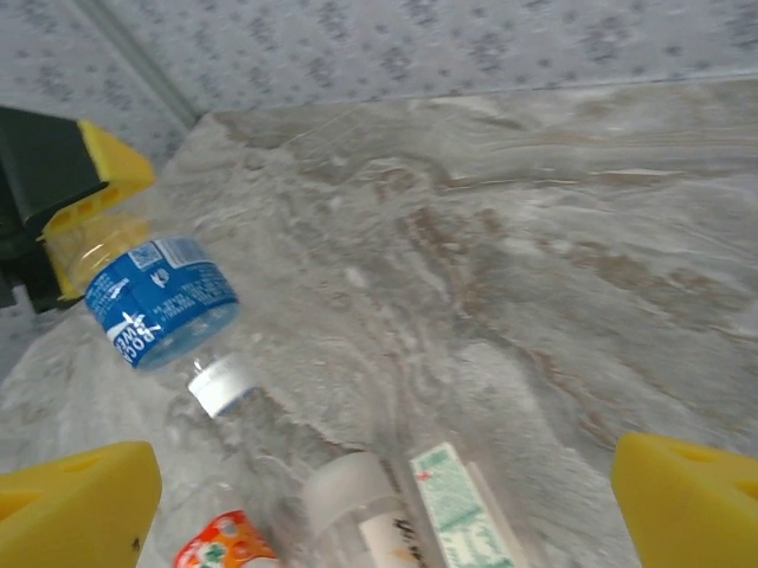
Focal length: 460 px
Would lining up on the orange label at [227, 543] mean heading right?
No.
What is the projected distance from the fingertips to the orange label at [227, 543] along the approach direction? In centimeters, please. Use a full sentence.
The gripper's remaining advance to be level with the orange label at [227, 543] is 12.8 centimeters.
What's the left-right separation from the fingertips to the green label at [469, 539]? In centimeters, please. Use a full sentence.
The off-center distance of the green label at [469, 539] from the gripper centerline is 4.6 centimeters to the right.
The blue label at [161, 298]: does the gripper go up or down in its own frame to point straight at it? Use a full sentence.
For pointing at the blue label at [161, 298], the required vertical shift in the gripper's frame is down.
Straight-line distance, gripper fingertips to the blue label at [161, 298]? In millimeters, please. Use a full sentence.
Measured from the fingertips, the blue label at [161, 298] is 154 millimeters away.
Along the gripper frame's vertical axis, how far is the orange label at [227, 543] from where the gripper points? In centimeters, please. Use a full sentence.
The TCP, moving up or down in the gripper's own frame to center on the orange label at [227, 543], needs to go 20.7 centimeters down.
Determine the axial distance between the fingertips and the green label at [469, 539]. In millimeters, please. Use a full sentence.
Measured along the approach axis, the fingertips are short of the green label at [469, 539] by 90 millimeters.
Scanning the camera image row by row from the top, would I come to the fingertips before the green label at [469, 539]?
Yes.
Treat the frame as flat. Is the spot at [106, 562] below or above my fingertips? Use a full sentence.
In the frame, the spot at [106, 562] is below the fingertips.
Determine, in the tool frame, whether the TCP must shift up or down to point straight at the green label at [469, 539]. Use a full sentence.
In the tool frame, the vertical direction toward the green label at [469, 539] is down.
